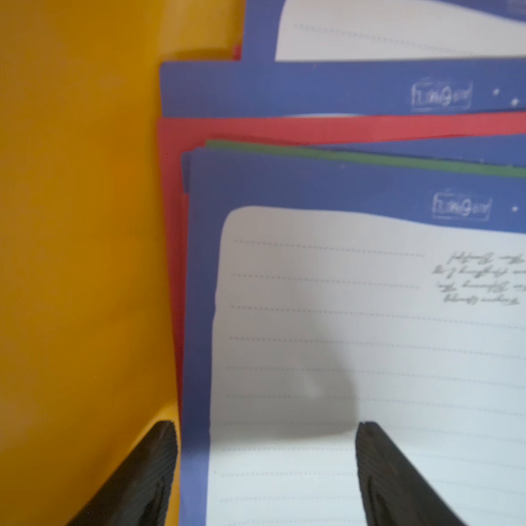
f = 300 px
> Does the end effector need a leftward or rightward shift to align with the stationery paper seen at x=457, y=302? Format: JSON
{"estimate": "right"}
> depth from camera for the stationery paper seen at x=457, y=302
Report lengths in centimeters. Format: JSON
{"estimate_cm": 9.2}
